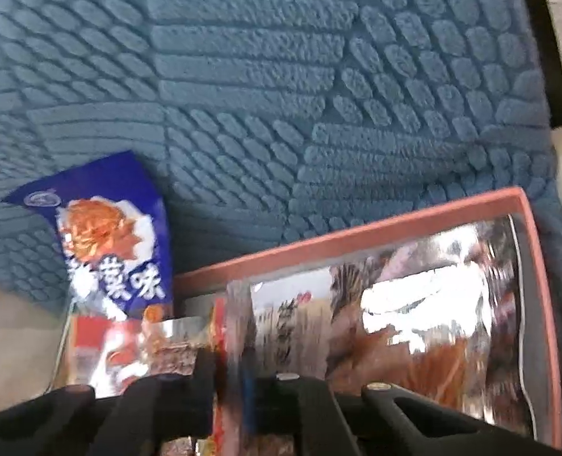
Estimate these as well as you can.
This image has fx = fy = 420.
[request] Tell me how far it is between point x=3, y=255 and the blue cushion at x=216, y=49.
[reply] They're about 0.22 m apart.
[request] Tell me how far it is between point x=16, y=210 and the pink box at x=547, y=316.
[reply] They're about 0.29 m apart.
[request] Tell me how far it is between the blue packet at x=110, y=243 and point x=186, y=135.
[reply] They're about 0.09 m apart.
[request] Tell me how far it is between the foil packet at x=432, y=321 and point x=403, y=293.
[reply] They're about 0.02 m apart.
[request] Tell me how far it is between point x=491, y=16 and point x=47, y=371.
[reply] They're about 0.35 m apart.
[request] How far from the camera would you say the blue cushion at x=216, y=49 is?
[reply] Estimated at 0.13 m.
